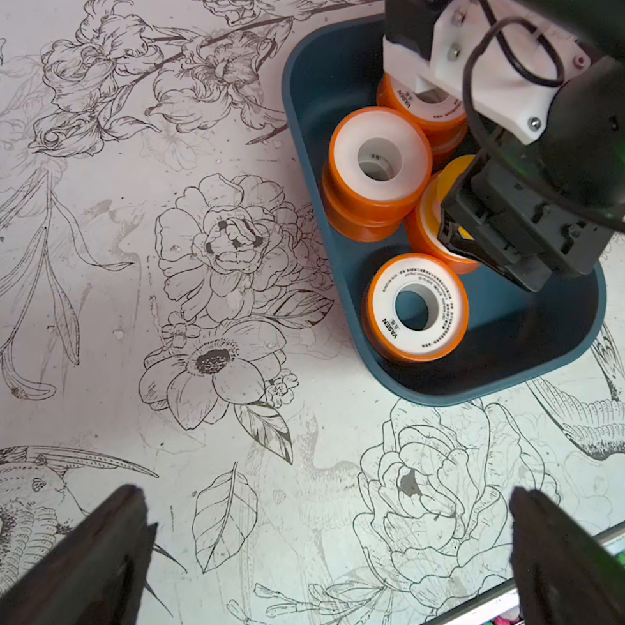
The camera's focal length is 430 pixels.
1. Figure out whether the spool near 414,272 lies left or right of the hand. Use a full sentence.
Relative to my fingers, the spool near 414,272 is on my right.
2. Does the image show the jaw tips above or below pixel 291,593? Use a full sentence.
The jaw tips appear above pixel 291,593 in the image.
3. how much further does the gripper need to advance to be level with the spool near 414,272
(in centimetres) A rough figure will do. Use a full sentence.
Along where the gripper points, the separation between its tips and the spool near 414,272 is 20 cm.
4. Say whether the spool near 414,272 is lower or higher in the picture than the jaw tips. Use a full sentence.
The spool near 414,272 is higher in the picture.
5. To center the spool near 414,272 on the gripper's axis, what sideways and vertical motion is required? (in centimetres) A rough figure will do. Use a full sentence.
To center the spool near 414,272 on the tool axis, the gripper moves 6 cm to the right and 5 cm down.
